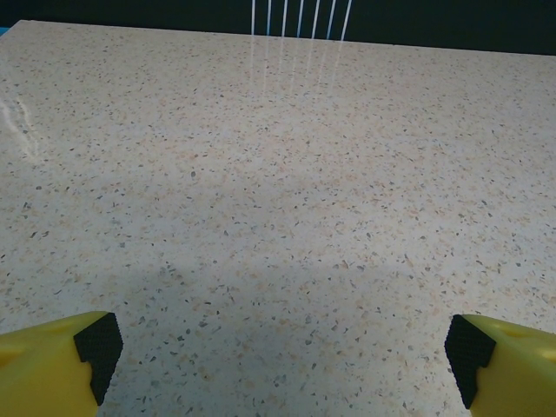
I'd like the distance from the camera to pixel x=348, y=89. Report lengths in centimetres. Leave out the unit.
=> 33.6
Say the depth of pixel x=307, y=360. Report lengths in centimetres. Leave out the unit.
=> 16.2
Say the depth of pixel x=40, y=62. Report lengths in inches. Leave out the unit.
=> 12.7
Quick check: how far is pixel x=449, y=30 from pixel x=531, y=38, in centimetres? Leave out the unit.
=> 11.0
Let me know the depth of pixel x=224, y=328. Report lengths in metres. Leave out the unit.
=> 0.169
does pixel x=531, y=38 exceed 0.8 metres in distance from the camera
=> No.
